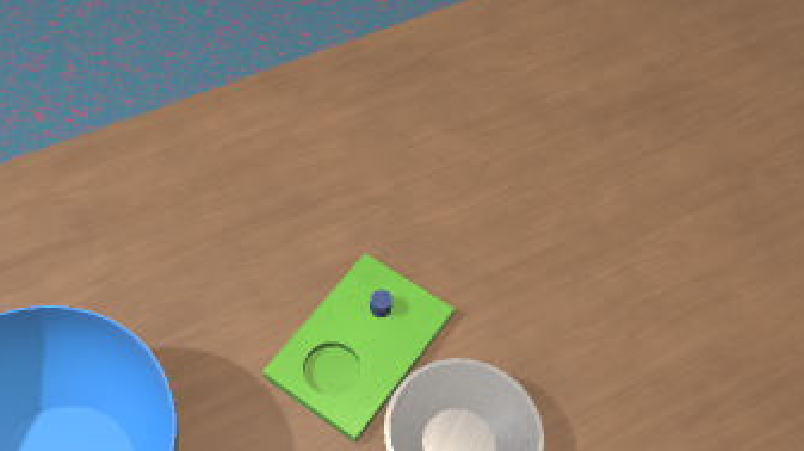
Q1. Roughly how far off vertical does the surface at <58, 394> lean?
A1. 50°.

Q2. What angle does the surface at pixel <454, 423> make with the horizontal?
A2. 1°.

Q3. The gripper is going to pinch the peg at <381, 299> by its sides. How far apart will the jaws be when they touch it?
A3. 14mm.

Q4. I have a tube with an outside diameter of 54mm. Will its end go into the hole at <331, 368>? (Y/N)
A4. N.

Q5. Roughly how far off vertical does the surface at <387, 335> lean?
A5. 90°.

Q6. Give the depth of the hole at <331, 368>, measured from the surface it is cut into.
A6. 7mm.

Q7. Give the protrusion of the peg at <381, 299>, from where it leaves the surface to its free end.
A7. 12mm.

